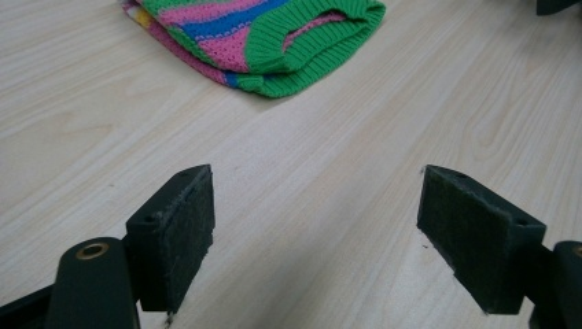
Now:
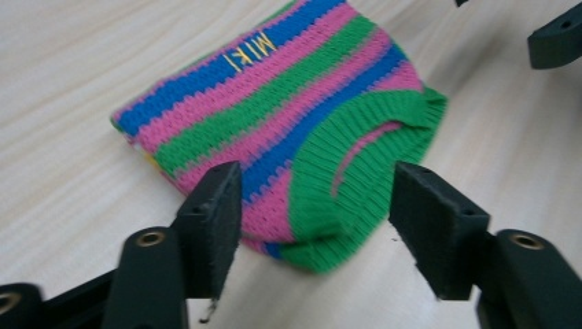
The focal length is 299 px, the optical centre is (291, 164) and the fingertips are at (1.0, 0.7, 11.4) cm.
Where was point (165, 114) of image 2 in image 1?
out of view
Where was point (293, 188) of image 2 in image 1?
[250, 38]
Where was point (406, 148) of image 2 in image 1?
[347, 34]
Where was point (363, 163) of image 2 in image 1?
[310, 37]
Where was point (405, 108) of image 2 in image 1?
[348, 4]
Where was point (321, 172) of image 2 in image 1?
[274, 32]
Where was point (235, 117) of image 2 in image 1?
out of view
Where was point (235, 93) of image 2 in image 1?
out of view
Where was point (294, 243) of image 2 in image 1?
[248, 73]
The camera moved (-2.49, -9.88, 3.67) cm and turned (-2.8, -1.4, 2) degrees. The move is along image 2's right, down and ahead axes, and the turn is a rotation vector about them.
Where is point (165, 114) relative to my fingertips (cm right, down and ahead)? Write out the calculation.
Same point in image 1: out of view, so can't triangulate
Depth ≈ 14.6 cm
Right of the camera = (x - centre x) * depth / focal length = (165 - 291) * 14.6 / 299 = -6.2 cm
Down from the camera = (y - centre y) * depth / focal length = (114 - 164) * 14.6 / 299 = -2.4 cm
From the fingertips = (right, down, depth) - fingertips = (-6.2, -2.4, 14.6) - (1.0, 0.7, 11.4) = (-7.2, -3.1, 3.2) cm
Between the fingers? no
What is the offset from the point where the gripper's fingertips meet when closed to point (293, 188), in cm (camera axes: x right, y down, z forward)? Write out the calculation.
Same point in image 1: (250, 38)
Lens distortion: small
With the camera's turn undone = (250, 38) rotated by (2.8, 1.4, -2) degrees = (252, 22)
Parallax in y = 22 - 188 = -166 px
Pixels from centre = 22 - 164 = -142 px
Depth = (focal length * move down - pixels from centre * move ahead) / parallax = (299 * (-9.88) - (-142) * 3.67) / (-166) = (-2954.12 - (-521.14)) / (-166) = -2432.98 / (-166) = 14.7 cm
Right of the camera = (x - centre x) * depth / focal length = (293 - 291) * 14.7 / 299 = 0.1 cm
Down from the camera = (y - centre y) * depth / focal length = (188 - 164) * 14.7 / 299 = 1.2 cm
From the fingertips = (right, down, depth) - fingertips = (0.1, 1.2, 14.7) - (1.0, 0.7, 11.4) = (-0.9, 0.5, 3.3) cm
Between the fingers? no
